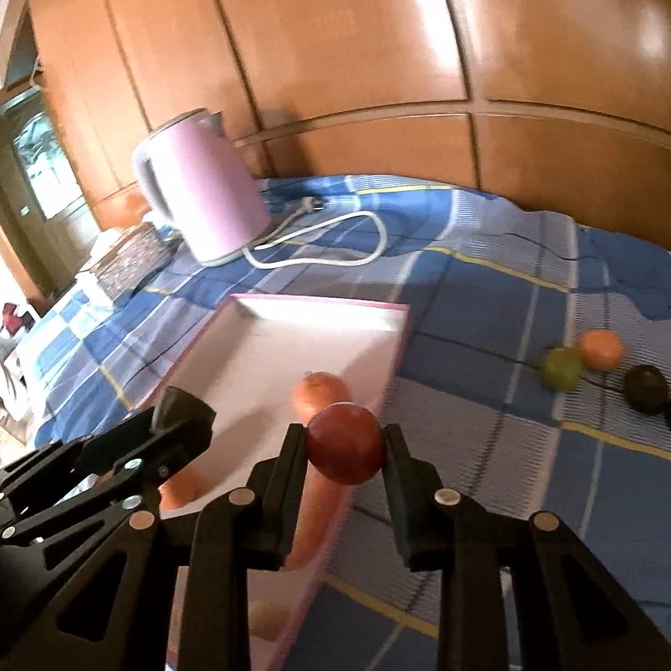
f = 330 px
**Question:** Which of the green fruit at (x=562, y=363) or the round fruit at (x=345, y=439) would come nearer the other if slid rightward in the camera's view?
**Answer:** The round fruit

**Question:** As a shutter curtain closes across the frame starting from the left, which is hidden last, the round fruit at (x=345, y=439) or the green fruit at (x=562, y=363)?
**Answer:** The green fruit

